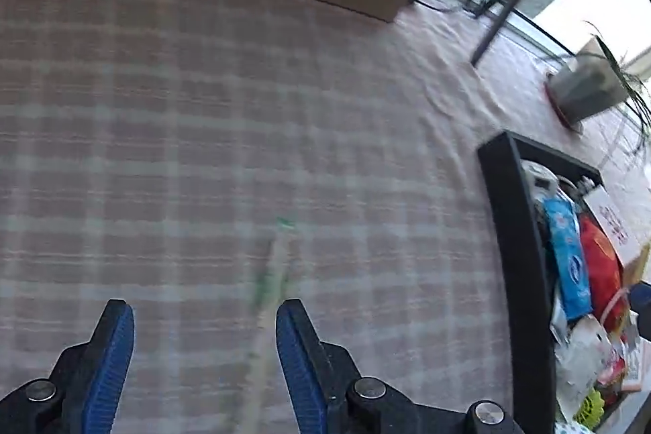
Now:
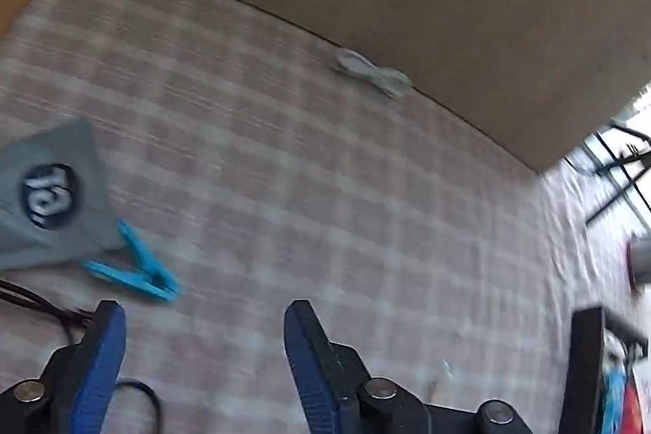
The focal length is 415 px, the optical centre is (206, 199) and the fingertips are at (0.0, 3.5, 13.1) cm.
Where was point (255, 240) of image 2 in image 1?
[14, 137]
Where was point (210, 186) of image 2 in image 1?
out of view
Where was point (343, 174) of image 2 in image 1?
[104, 62]
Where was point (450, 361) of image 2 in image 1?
[290, 216]
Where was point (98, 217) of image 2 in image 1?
out of view
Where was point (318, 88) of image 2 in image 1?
out of view
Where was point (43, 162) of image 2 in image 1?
out of view
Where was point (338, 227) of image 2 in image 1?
[100, 106]
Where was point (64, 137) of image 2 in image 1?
out of view
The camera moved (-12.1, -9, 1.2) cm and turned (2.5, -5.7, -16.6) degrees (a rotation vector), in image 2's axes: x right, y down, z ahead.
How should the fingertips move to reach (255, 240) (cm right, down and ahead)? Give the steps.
Same point in image 1: (14, 137)
Lens distortion: too large to triangulate
Estimated depth ~ 26.3 cm
Right of the camera = (x - centre x) * depth / focal length = (255 - 206) * 26.3 / 415 = 3.1 cm
Down from the camera = (y - centre y) * depth / focal length = (240 - 199) * 26.3 / 415 = 2.6 cm
Offset = (right, down, depth) - fingertips = (3.1, 2.6, 26.3) - (0.0, 3.5, 13.1) = (3.1, -0.9, 13.2) cm
Would closing now pinch that exact spot? no
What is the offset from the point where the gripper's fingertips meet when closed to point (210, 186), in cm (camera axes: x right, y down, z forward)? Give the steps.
Same point in image 1: out of view, so can't triangulate
Estimated depth ~ 26.8 cm
Right of the camera = (x - centre x) * depth / focal length = (210 - 206) * 26.8 / 415 = 0.3 cm
Down from the camera = (y - centre y) * depth / focal length = (186 - 199) * 26.8 / 415 = -0.8 cm
Offset = (right, down, depth) - fingertips = (0.3, -0.8, 26.8) - (0.0, 3.5, 13.1) = (0.3, -4.3, 13.7) cm
Would closing now pinch that exact spot? no
